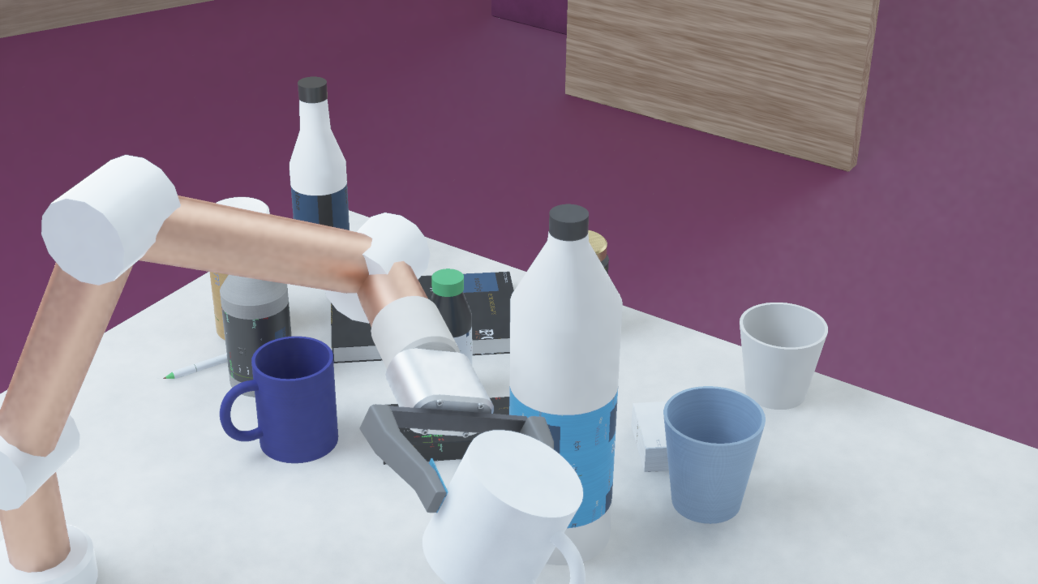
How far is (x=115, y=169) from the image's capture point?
39.01 inches

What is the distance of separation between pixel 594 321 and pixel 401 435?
204 millimetres

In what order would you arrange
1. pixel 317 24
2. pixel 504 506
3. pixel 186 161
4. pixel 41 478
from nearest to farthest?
pixel 504 506, pixel 41 478, pixel 186 161, pixel 317 24

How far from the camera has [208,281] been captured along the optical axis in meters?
1.640

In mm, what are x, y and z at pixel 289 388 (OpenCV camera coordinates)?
(-203, 85, 1318)

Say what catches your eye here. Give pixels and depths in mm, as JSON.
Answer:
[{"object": "bottle", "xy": [571, 366], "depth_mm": 1142}, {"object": "cup", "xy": [710, 466], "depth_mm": 1250}]

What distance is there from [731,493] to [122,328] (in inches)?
26.50

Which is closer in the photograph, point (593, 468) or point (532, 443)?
point (532, 443)

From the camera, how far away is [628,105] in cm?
354.7

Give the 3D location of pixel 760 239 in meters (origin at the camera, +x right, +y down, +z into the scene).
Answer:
(0.492, -0.107, 3.023)

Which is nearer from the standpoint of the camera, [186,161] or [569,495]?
[569,495]

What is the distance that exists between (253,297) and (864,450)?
59.1cm

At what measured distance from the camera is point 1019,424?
248.5cm

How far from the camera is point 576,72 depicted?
3592 mm

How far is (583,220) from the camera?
1.114 m

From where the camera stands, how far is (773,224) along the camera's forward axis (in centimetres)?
308.0

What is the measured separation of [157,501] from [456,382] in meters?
0.388

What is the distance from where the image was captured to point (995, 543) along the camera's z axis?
127.5 cm
